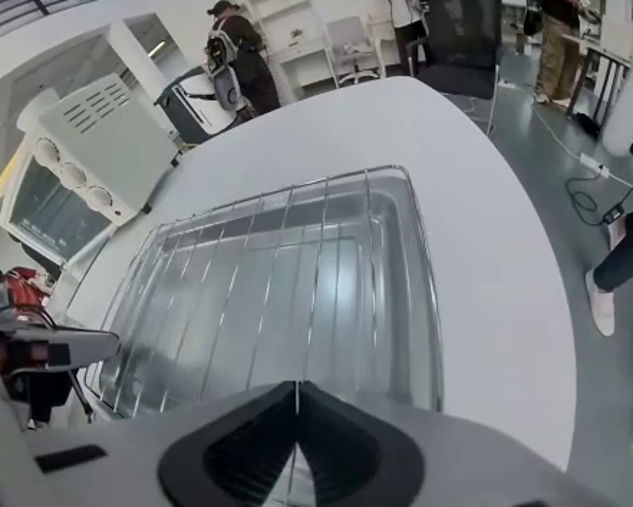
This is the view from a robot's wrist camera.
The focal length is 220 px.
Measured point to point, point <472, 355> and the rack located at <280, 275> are 0.136 metres apart.
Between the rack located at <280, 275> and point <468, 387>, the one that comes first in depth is point <468, 387>.
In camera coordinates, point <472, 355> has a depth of 0.095 metres.
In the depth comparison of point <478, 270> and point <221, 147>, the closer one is point <478, 270>.
